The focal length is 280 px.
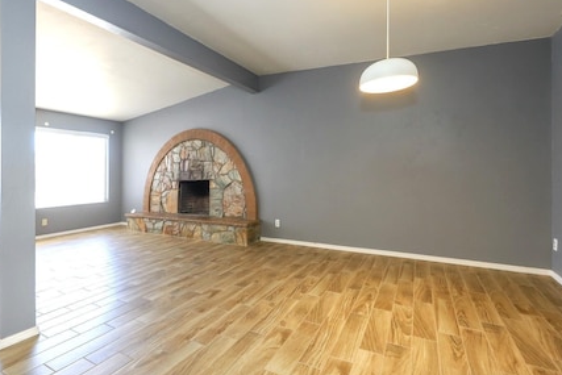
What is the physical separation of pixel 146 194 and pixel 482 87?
596cm

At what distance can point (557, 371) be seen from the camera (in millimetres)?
1708

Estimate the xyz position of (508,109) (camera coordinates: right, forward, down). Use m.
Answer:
(2.71, 3.36, -0.94)

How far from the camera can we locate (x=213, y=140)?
505 cm

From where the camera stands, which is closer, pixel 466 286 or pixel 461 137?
pixel 466 286

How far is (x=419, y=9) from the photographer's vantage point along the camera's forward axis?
2.72 metres

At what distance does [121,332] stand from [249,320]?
3.06ft

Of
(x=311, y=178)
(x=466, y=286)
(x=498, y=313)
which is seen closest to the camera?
(x=498, y=313)

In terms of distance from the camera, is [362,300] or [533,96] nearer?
[362,300]

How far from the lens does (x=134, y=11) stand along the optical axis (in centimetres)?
252

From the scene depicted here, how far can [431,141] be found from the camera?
12.1 feet

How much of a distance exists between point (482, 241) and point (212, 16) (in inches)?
160

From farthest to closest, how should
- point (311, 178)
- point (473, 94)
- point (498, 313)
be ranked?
point (311, 178), point (473, 94), point (498, 313)

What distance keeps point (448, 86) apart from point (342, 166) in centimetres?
169

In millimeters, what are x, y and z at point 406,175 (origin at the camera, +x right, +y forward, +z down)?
(1696, 3846, -179)

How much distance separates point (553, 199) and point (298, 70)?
3.65 meters

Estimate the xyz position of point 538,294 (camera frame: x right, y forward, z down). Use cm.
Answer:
(247, 278, 101)

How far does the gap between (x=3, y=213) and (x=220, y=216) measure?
3394 millimetres

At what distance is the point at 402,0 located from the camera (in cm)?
257

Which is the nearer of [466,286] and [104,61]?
[466,286]

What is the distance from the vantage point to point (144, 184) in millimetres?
5987

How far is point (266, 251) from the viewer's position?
4175 millimetres

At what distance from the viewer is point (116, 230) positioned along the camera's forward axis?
18.4 ft
